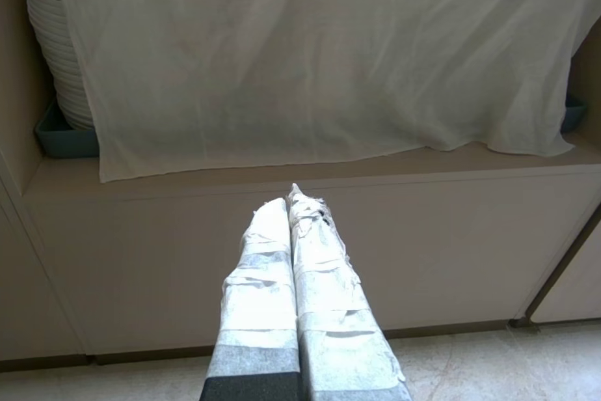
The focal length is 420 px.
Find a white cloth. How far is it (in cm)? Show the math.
Position in the image: (250, 81)
Edges: (86, 88), (566, 88)
Size in pixels = 566 - 86 = 480 px
True size ≈ 63.8 cm
Distance from the camera = focal length × true size / size in pixels = 420 × 63.8 / 480 = 55.8 cm
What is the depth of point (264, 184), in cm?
55.3
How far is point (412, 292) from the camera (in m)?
0.726
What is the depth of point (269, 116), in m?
0.572
